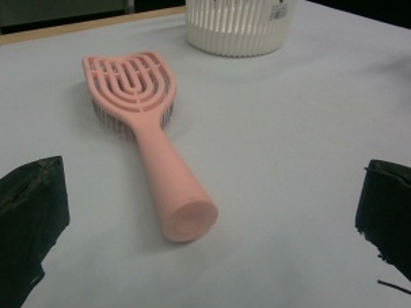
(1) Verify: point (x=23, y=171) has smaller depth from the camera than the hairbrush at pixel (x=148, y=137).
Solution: Yes
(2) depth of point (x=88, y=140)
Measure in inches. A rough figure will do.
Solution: 9 in
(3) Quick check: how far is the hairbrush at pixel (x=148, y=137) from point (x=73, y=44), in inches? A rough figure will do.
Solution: 10 in
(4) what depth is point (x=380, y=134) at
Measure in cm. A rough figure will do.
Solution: 28 cm
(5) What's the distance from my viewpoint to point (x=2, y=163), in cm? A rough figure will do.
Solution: 20 cm
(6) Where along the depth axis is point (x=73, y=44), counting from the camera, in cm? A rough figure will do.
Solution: 38 cm
